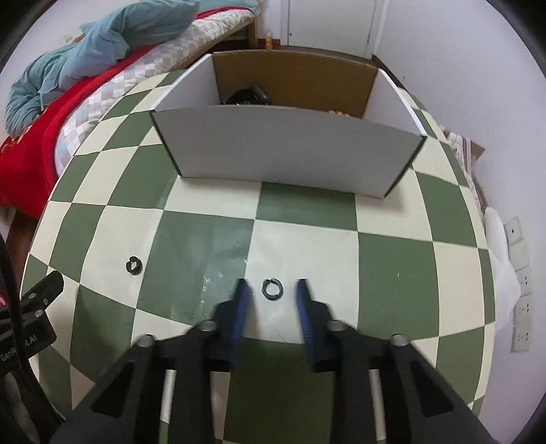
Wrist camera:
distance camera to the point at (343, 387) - 4.8 cm
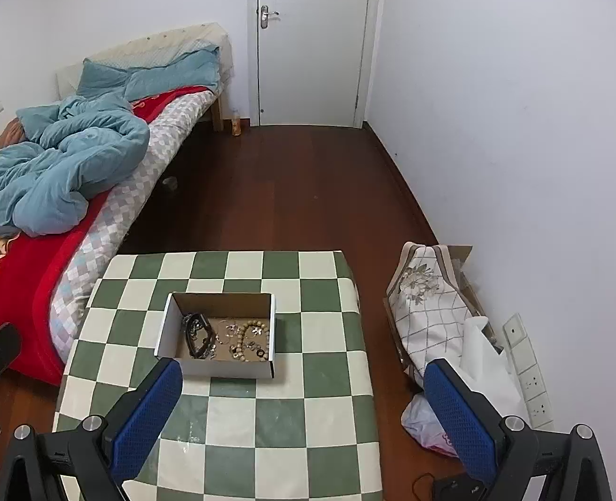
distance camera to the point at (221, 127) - 221.5 cm
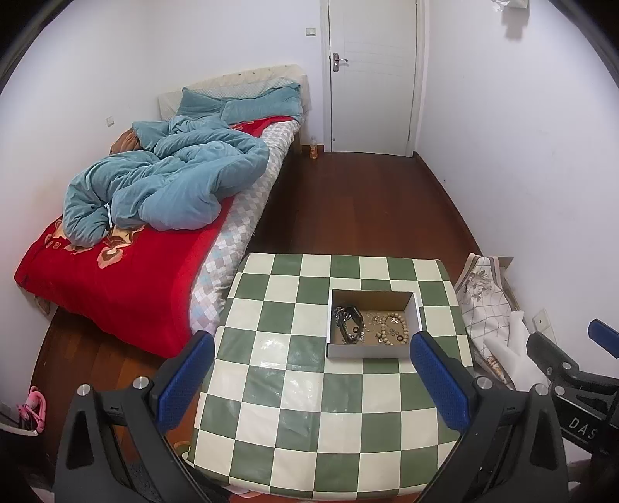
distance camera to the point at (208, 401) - 38.2 cm
